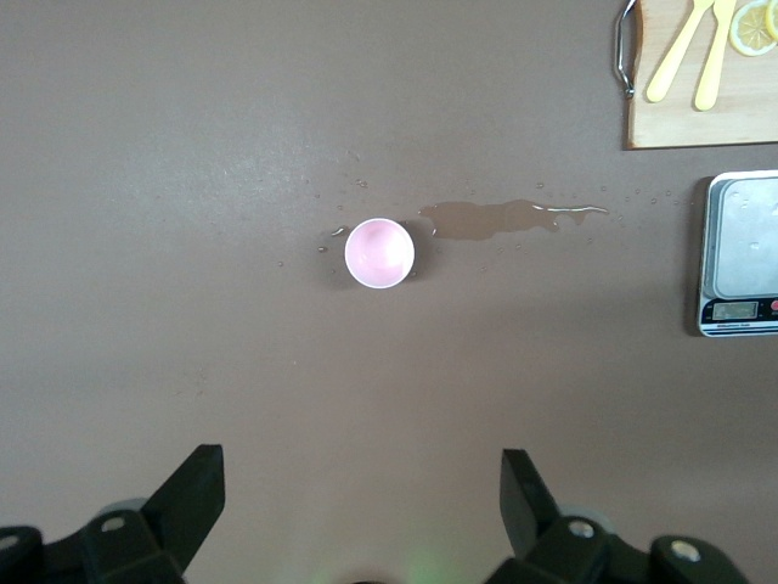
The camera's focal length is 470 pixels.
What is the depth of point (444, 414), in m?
0.646
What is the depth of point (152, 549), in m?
0.093
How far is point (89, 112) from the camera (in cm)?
57.3
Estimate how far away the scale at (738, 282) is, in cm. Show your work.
Physical span ≈ 20.1 cm
Edge pixels: (737, 173), (737, 335)
Apparent span = 335 − 173 = 162 px
Depth = focal length × physical span / apparent span = 470 × 20.1 / 162 = 58.3 cm
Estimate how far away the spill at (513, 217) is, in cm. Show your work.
Physical span ≈ 3.8 cm
Edge pixels: (513, 201), (514, 231)
Apparent span = √((514 − 513)² + (231 − 201)²) = 30 px
Depth = focal length × physical span / apparent span = 470 × 3.8 / 30 = 59.5 cm
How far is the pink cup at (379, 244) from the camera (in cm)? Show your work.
Physical span ≈ 8.5 cm
Edge pixels: (379, 218), (379, 287)
Apparent span = 287 − 218 = 69 px
Depth = focal length × physical span / apparent span = 470 × 8.5 / 69 = 57.9 cm
